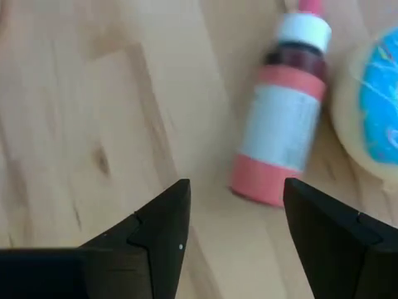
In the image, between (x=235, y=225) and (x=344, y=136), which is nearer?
(x=344, y=136)

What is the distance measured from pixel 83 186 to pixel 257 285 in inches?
5.08

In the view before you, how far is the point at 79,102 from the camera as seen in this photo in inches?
7.35

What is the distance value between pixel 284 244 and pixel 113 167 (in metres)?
0.118

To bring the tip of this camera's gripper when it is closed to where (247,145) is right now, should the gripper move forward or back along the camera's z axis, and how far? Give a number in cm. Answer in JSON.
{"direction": "forward", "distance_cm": 2.5}

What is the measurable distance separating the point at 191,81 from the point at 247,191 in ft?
0.258

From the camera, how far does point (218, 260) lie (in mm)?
165

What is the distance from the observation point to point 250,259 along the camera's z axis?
16.1cm

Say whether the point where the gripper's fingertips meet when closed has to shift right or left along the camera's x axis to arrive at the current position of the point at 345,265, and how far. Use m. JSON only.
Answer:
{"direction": "right", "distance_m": 0.019}

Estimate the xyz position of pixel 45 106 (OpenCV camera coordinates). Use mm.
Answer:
(-105, -29, 192)

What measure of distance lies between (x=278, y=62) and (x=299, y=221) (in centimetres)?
7.5

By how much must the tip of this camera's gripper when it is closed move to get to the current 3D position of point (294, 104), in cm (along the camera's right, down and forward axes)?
(2.7, -4.0, 1.7)

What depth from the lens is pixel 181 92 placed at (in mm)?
170

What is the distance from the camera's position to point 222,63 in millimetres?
164

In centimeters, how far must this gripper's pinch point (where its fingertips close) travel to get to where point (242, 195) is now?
2.8

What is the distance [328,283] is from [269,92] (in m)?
0.084

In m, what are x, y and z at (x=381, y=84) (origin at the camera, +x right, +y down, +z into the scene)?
(0.085, -0.030, 0.119)

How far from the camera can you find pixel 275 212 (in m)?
0.157

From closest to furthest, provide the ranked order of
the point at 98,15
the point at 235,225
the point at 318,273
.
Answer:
the point at 318,273 → the point at 235,225 → the point at 98,15

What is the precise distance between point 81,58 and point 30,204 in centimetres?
10.7

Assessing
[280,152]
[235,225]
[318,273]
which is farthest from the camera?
[235,225]

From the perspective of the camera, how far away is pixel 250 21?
6.31 inches

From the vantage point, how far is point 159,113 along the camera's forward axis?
0.174 metres

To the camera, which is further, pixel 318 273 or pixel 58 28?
pixel 58 28

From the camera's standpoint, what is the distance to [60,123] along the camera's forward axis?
0.190 metres

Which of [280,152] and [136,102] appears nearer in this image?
[280,152]

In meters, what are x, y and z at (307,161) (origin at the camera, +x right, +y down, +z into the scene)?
(0.063, 0.007, 0.153)
